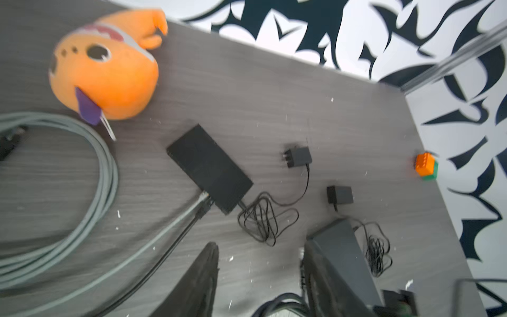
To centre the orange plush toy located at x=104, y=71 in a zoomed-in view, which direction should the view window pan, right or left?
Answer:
left
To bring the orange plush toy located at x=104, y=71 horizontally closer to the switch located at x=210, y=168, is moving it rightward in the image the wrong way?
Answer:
no
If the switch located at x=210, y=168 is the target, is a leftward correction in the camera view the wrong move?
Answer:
no
